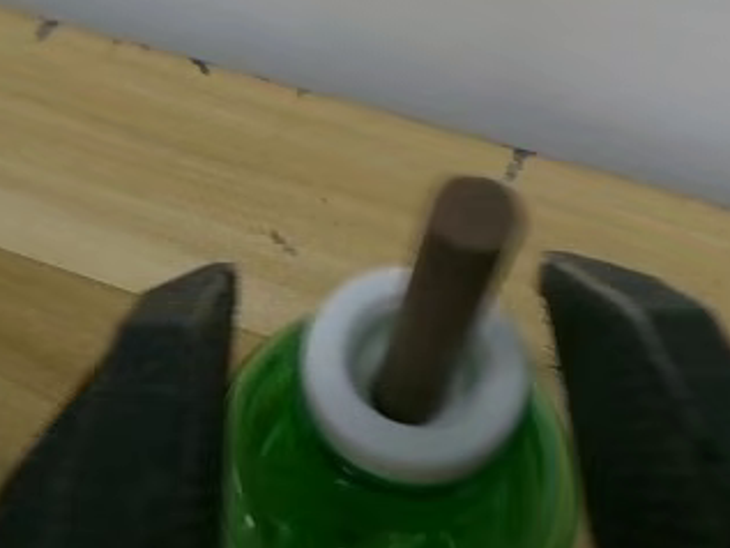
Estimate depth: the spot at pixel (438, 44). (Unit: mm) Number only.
169
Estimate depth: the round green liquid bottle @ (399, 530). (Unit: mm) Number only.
89
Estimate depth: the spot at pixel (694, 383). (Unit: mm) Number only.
72
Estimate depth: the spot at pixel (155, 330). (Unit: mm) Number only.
77
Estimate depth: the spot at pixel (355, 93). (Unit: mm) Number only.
184
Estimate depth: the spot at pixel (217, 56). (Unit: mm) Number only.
187
